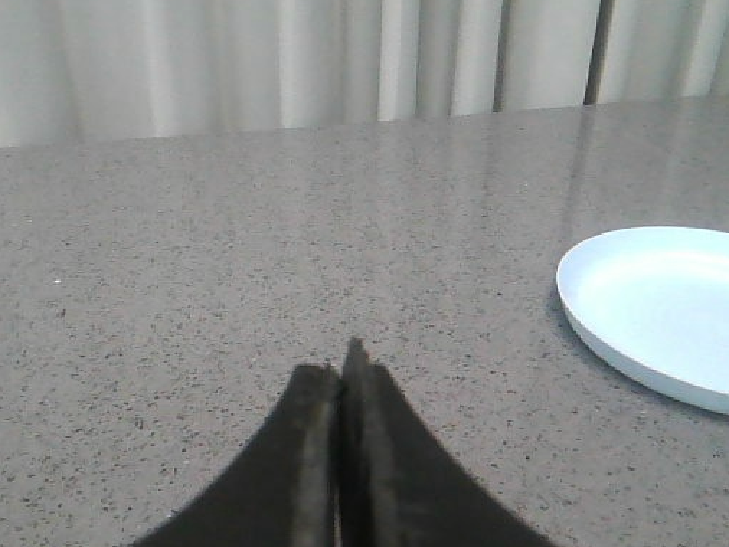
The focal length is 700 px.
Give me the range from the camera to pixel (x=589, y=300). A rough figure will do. ~44 centimeters.
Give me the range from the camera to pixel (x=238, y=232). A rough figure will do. ~53 centimeters.
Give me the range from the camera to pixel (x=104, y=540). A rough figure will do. ~29 centimeters.
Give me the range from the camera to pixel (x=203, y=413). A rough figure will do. ~35 centimeters.
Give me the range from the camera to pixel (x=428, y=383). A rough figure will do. ~38 centimeters.
